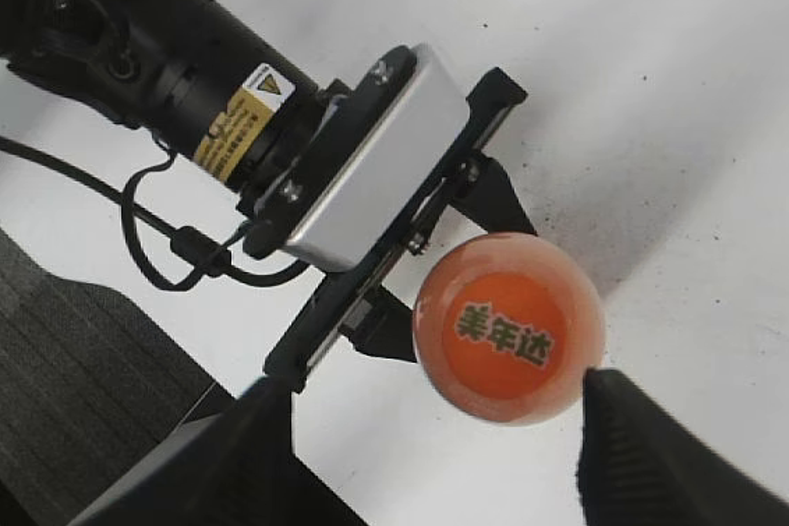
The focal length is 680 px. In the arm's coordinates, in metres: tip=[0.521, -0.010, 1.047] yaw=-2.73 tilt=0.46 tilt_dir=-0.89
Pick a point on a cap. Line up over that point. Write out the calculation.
Cap: pixel (512, 327)
Going straight down, the gripper lands at: (456, 396)
Gap right in the picture ≈ 0.013 m
Gap up in the picture ≈ 0.015 m
Picture right, in the arm's axes = (cos(yaw), sin(yaw)) = (cos(-2.73), sin(-2.73)) = (-0.916, -0.400)
Picture up, in the arm's axes = (-sin(yaw), cos(yaw)) = (0.400, -0.916)
Move = gap right × picture right + gap up × picture up = 0.013 × (-0.916, -0.400) + 0.015 × (0.400, -0.916) = (-0.006, -0.019) m
Goal = tip + move = (0.521, -0.010) + (-0.006, -0.019) = (0.515, -0.029) m
Distance to move = √((-0.006)² + (-0.019)²) = 0.01992 m
Lined up before the move (within 0.02 m)? 0.01992 < 0.02, so yes
